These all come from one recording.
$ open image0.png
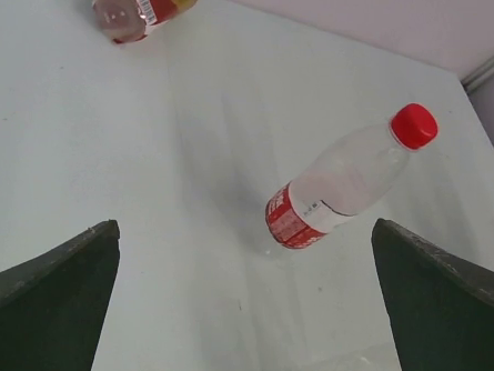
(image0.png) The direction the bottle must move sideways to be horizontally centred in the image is left.
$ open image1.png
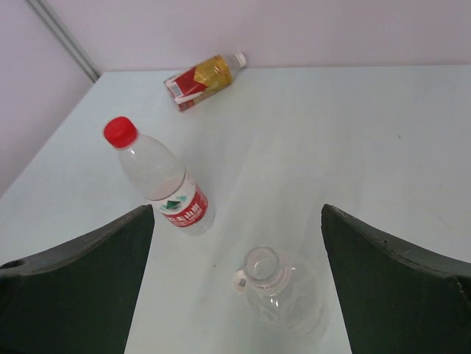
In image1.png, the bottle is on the left.
